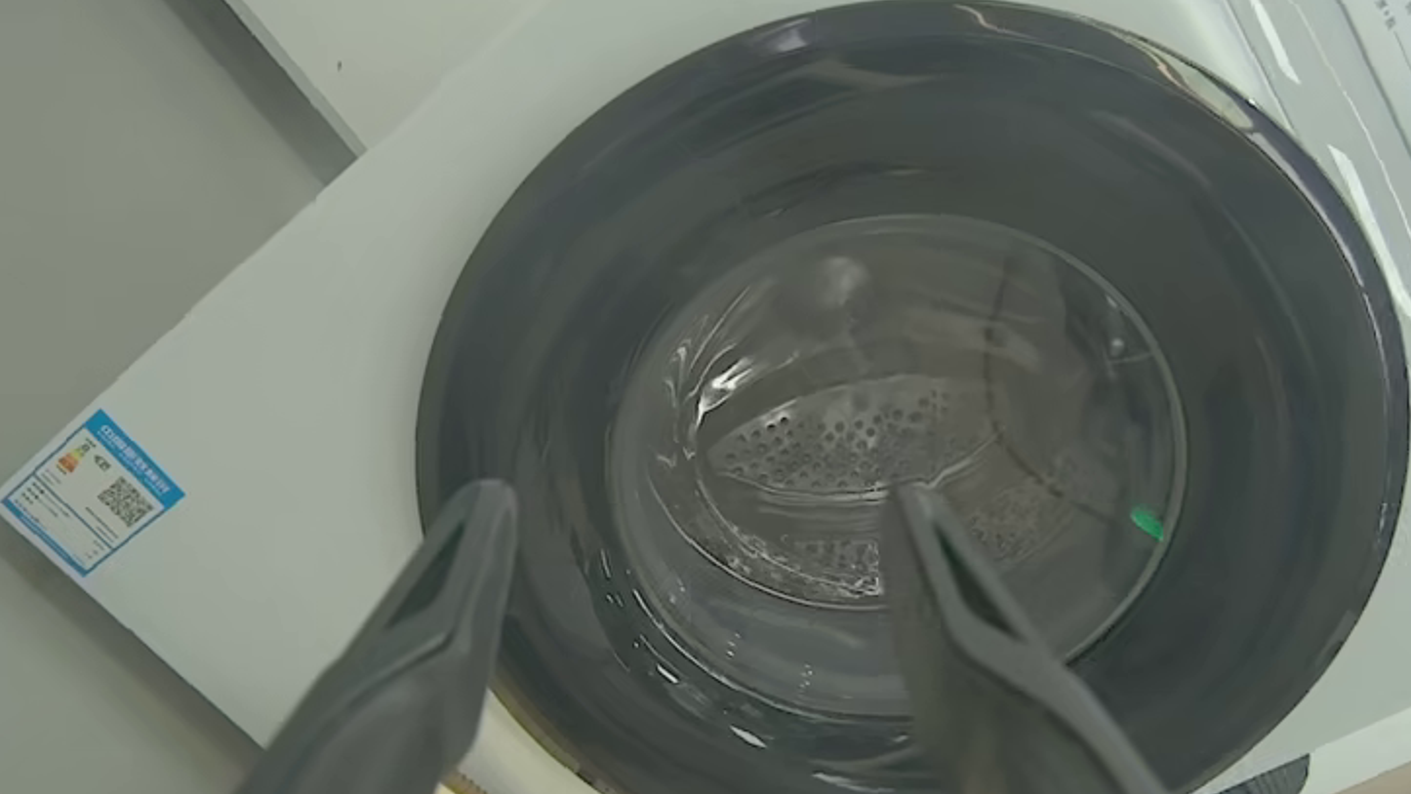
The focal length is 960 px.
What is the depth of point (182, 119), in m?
1.02
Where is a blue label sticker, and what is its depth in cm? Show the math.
Pixel: (96, 494)
Edges: (51, 455), (132, 539)
Size in pixels = √((132 - 51)² + (539 - 455)²) = 117 px
Actual size ≈ 6.4 cm
Distance from the camera = focal length · actual size / size in pixels = 960 · 6.4 / 117 = 52.5 cm
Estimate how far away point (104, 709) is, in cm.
59.4
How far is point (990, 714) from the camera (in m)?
0.08
